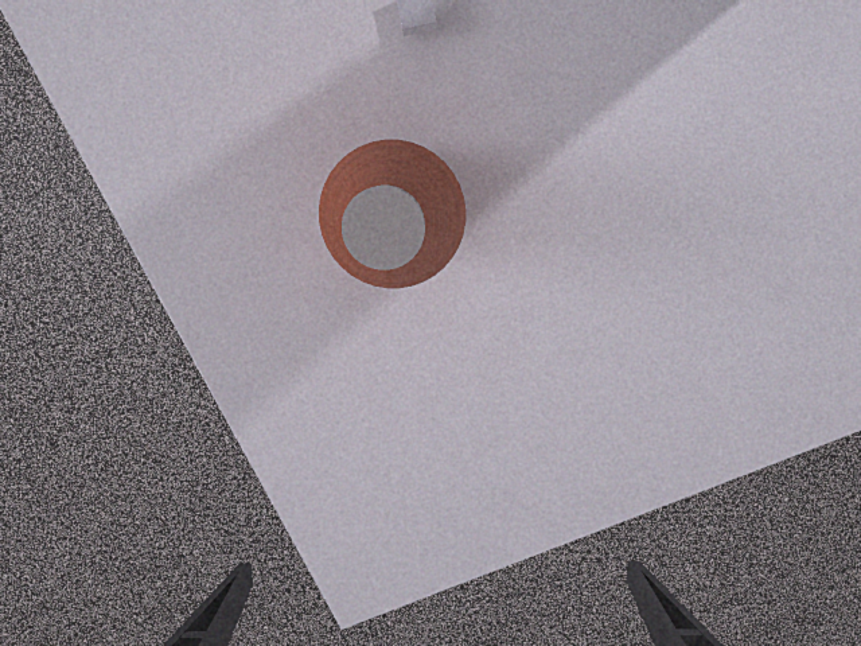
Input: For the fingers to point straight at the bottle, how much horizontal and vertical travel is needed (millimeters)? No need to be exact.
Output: Left by 16 millimeters, up by 70 millimeters.
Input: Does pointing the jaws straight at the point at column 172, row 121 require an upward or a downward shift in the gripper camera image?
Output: Up.
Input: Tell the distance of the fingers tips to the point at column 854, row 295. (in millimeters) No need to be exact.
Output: ~442 millimeters.
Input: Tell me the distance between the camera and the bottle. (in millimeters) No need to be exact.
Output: ~225 millimeters.
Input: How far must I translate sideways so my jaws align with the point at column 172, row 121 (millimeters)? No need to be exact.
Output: Left by 173 millimeters.
